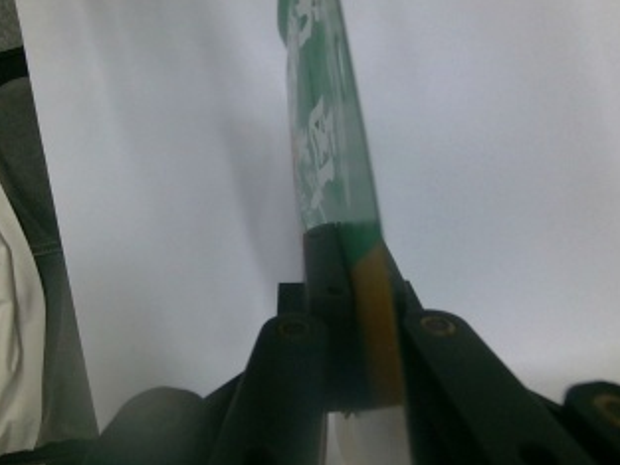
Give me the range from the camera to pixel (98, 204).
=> 30.0 centimeters
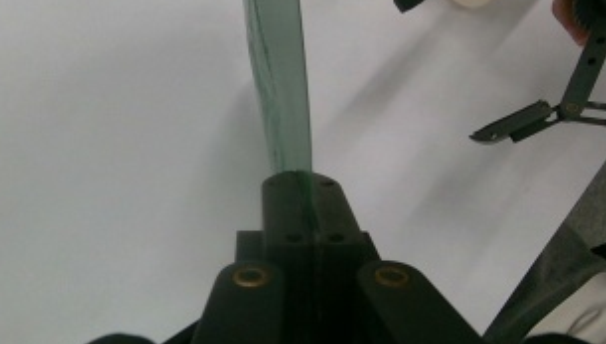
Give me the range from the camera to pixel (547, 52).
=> 40.7 centimeters
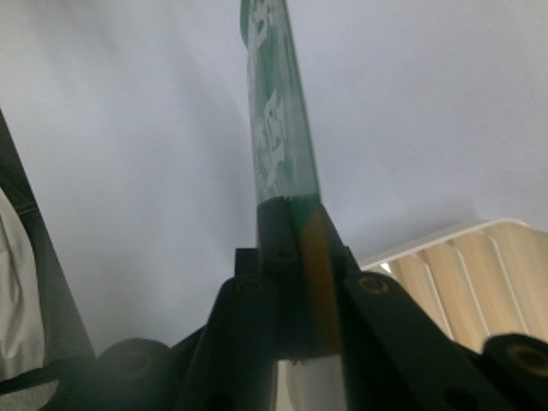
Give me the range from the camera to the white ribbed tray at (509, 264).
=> 30.6 centimeters
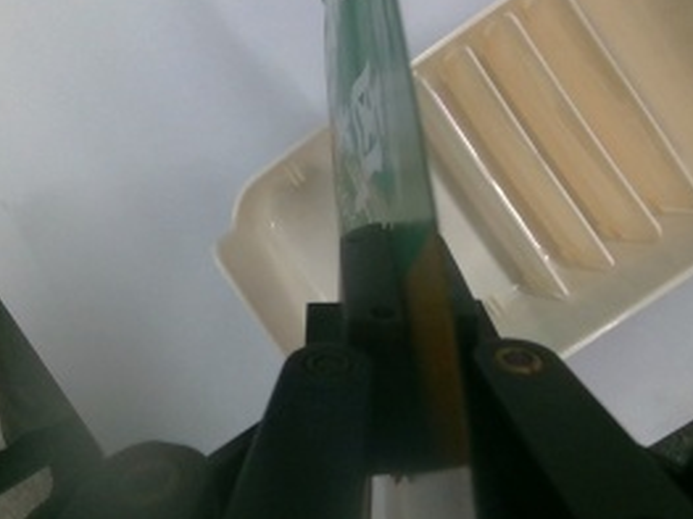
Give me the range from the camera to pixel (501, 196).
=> 31.8 centimeters
